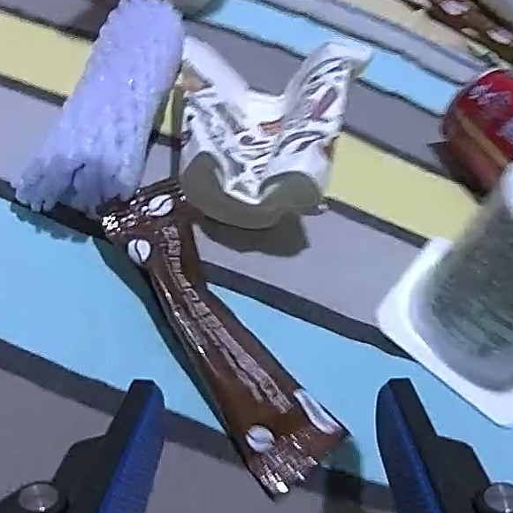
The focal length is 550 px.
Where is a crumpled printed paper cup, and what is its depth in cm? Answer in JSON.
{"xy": [267, 140], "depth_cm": 16.5}
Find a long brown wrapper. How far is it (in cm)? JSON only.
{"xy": [214, 325], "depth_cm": 14.2}
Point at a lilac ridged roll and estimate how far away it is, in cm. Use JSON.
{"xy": [108, 104], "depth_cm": 15.6}
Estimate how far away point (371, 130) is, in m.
0.243
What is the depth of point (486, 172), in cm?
22.5
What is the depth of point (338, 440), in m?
0.135
